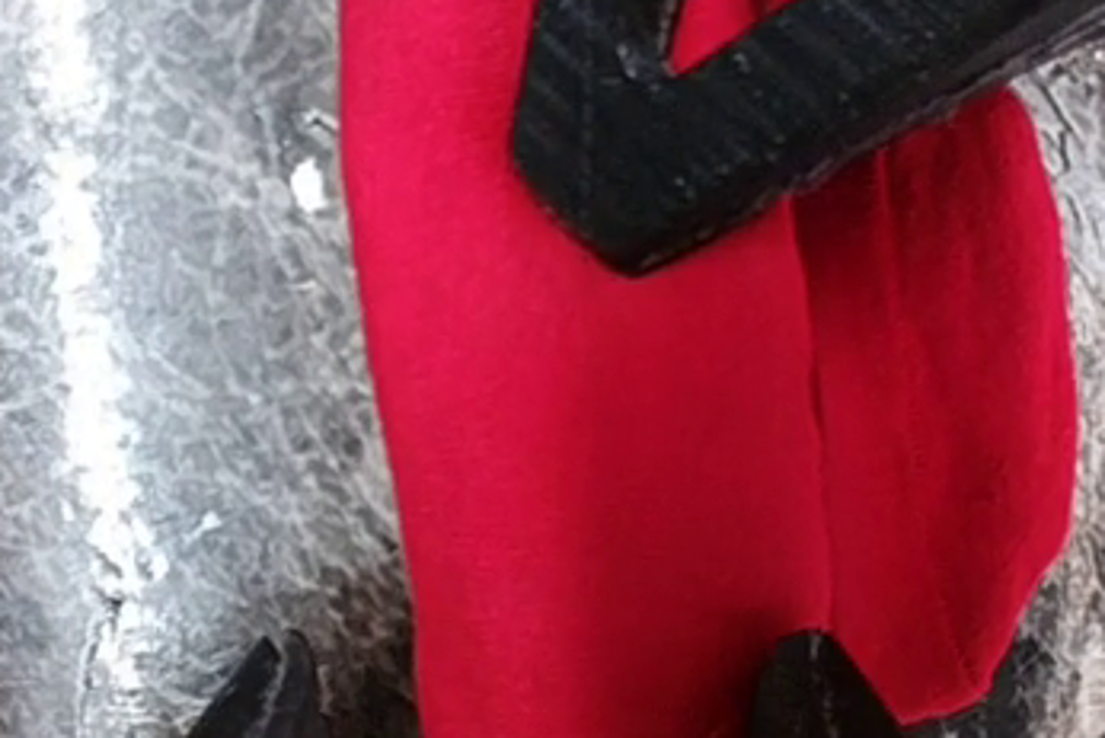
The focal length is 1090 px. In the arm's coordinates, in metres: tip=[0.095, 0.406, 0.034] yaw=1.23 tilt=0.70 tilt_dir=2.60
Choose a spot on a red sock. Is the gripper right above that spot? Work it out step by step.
Red sock: pixel (809, 429)
Going straight down, the gripper lands at: (547, 696)
Error right in the image ~ 0.024 m
Error up in the image ~ 0.020 m
Image right, in the arm's axes = (cos(yaw), sin(yaw)) = (cos(1.23), sin(1.23)) = (0.334, 0.942)
Image up, in the arm's axes = (-sin(yaw), cos(yaw)) = (-0.942, 0.334)
Move = error right * image right + error up * image up = 0.024 * (0.334, 0.942) + 0.020 * (-0.942, 0.334) = (-0.011, 0.029) m
New position = tip + move = (0.095, 0.406) + (-0.011, 0.029) = (0.084, 0.435) m
Length of the move = sqrt((-0.011)**2 + 0.029**2) = 0.031 m
Lined up (within 0.02 m)? 0.031 >= 0.02, so no
